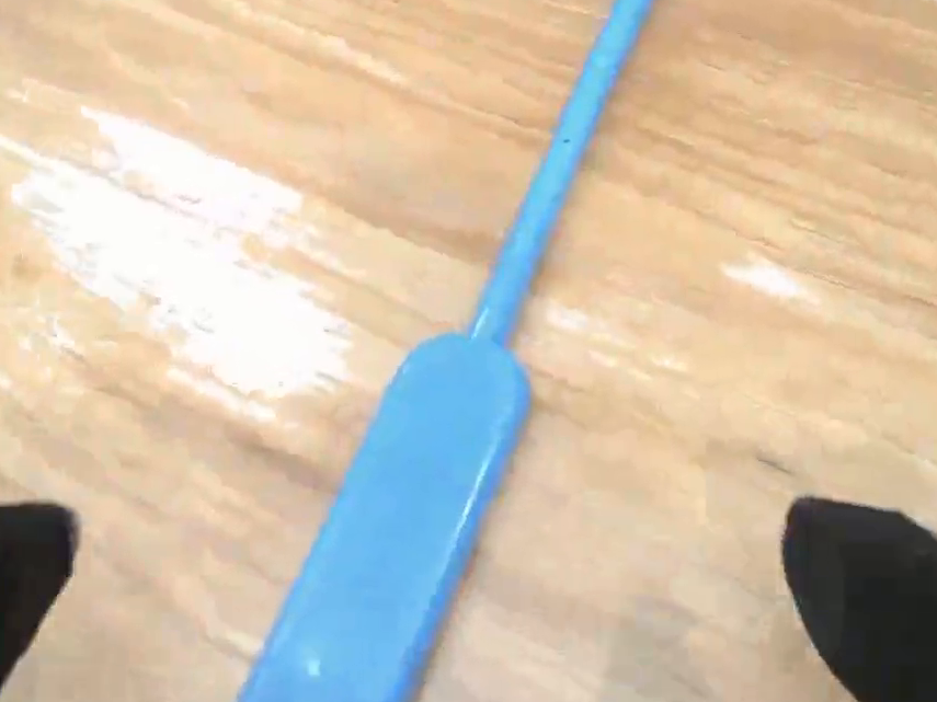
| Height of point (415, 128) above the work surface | 0.0 centimetres |
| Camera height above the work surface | 15.4 centimetres |
